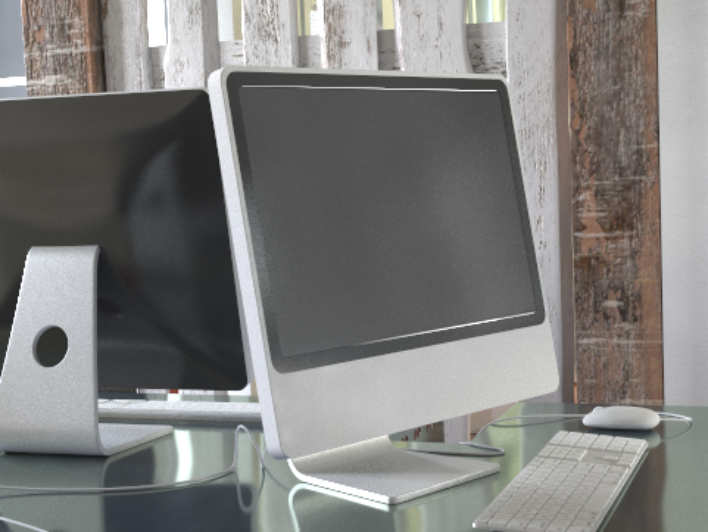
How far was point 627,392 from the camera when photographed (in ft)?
8.72

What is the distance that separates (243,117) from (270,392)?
0.95ft

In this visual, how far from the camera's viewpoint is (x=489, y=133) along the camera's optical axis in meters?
1.66

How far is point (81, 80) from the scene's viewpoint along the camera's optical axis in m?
3.03

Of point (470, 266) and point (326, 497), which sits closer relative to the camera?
point (326, 497)

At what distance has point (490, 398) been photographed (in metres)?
1.59

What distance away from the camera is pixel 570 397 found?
276 centimetres

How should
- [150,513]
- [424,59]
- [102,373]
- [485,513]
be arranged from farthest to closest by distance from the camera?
[424,59] → [102,373] → [150,513] → [485,513]

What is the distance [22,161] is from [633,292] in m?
1.33

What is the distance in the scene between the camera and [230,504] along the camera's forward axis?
1.47 metres

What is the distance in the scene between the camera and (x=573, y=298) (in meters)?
2.74

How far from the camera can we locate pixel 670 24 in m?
2.56

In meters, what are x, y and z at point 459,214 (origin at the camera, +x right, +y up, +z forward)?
(0.13, 0.06, 1.60)

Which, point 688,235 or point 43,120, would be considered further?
point 688,235

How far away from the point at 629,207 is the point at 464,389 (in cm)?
118

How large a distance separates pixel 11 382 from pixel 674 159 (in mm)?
1414

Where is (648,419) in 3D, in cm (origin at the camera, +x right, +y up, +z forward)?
(40, -21, 175)

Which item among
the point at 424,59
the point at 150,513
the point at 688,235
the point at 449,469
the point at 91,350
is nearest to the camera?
the point at 150,513

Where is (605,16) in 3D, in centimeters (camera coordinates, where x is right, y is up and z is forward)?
(51, 50, 261)

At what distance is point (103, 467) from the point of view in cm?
168

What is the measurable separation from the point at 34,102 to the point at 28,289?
10.1 inches

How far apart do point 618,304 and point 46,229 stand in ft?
4.21
